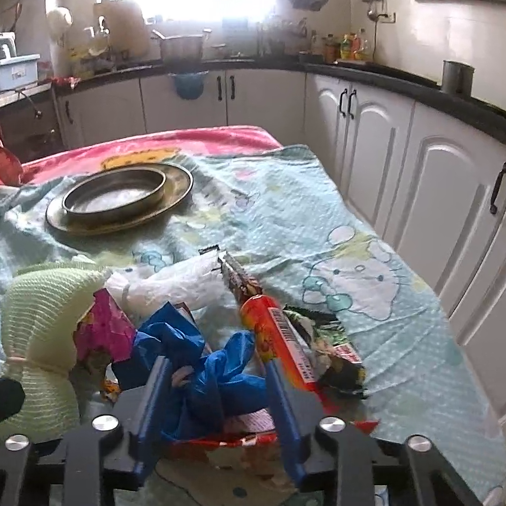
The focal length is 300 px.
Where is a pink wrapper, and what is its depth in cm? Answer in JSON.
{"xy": [103, 331], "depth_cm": 12.7}
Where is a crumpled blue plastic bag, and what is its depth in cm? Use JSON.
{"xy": [209, 377], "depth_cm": 13.1}
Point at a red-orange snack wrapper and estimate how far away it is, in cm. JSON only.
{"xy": [282, 343], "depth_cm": 17.1}
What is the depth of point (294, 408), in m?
0.088
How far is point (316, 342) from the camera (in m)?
0.167
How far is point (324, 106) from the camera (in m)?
1.149
